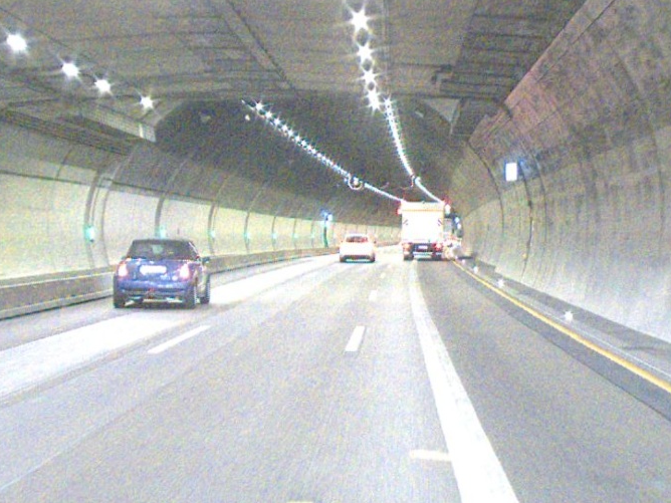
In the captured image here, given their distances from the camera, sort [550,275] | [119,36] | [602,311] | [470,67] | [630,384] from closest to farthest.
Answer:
[630,384], [602,311], [119,36], [470,67], [550,275]

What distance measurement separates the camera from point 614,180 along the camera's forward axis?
30.2 m

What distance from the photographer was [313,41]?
32684 millimetres

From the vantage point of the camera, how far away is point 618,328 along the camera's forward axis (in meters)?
26.0

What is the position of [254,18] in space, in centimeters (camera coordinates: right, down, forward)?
(-145, -402, 2951)

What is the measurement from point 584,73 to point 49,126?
24.3 m

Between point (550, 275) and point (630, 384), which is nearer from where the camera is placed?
point (630, 384)

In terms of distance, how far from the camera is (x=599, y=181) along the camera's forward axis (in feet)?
107

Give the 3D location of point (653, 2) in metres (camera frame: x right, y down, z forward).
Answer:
(4.08, -3.04, 20.56)

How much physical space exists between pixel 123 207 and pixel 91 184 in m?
11.0

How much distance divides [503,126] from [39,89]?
13.9 meters

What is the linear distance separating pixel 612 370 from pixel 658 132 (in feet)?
21.1

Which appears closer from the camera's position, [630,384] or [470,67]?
[630,384]

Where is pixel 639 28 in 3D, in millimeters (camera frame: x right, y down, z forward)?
(4213, -2949, 22226)

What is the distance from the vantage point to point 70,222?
58274 millimetres

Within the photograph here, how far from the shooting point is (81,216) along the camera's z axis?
60128 mm

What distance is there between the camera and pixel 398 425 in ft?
44.5

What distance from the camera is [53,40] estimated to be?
31815 mm

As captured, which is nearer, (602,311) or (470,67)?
(602,311)

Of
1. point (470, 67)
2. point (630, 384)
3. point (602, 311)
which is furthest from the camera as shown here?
point (470, 67)

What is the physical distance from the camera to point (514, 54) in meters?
32.2

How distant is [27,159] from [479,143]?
58.4 ft

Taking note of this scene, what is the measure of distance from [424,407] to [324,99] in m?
34.0
